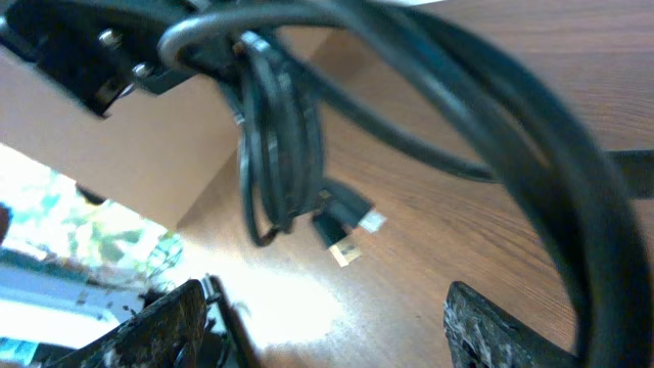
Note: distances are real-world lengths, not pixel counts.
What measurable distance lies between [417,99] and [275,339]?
445mm

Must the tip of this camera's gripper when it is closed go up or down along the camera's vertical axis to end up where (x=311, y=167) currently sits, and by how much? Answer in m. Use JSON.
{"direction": "up", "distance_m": 0.041}

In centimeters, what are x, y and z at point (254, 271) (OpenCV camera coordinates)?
(-12.6, 16.1, 60.1)

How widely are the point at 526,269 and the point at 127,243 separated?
2.681 m

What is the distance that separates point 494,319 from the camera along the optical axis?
6.9 centimetres

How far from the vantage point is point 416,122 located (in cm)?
53.8

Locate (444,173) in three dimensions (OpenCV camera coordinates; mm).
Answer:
(161, -13, 445)

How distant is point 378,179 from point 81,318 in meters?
0.419

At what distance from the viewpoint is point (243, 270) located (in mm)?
625

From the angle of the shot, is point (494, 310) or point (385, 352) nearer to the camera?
point (494, 310)

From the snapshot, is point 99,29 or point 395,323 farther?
point 395,323

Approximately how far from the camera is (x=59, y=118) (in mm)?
769

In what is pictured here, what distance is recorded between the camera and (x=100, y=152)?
2.729 feet

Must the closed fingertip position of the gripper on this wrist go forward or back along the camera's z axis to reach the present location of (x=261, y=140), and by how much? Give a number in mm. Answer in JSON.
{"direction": "forward", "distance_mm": 44}

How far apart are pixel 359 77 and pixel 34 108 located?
73.5 centimetres

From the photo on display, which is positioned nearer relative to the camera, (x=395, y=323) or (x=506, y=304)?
(x=506, y=304)

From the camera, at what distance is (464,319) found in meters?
0.081

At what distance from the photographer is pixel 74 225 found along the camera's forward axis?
2219 mm

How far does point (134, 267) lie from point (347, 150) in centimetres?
249.0

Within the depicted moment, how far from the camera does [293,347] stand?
45.0cm

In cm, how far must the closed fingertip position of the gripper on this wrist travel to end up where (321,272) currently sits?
41.0

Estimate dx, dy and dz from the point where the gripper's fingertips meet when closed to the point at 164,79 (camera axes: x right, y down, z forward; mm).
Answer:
(-84, -89, 78)

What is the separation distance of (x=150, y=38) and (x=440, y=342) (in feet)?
1.156

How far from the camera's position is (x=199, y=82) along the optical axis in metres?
0.889

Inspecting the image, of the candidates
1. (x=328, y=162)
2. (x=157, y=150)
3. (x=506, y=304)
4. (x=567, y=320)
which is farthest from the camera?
(x=157, y=150)

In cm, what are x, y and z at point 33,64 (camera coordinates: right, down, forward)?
(-13.4, -5.4, 15.2)

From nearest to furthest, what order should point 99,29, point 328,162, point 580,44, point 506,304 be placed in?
1. point 99,29
2. point 506,304
3. point 580,44
4. point 328,162
